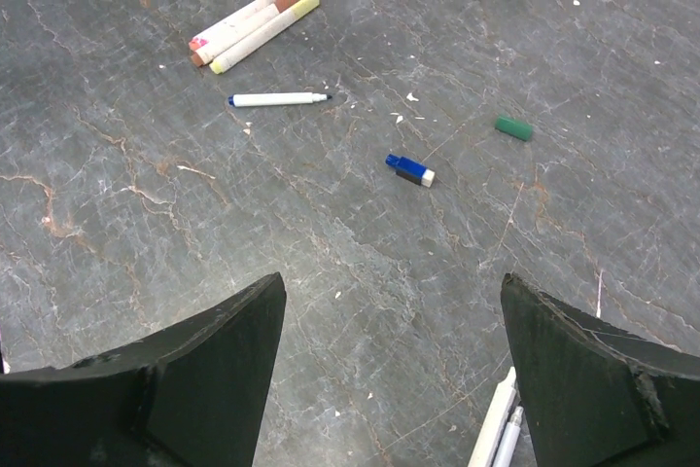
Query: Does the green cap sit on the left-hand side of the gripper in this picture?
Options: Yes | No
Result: No
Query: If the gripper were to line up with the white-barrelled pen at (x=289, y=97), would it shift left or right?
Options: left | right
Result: left
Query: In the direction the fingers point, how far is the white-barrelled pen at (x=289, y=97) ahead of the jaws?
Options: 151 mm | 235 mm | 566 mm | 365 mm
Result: 235 mm
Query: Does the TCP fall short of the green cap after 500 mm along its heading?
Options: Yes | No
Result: No
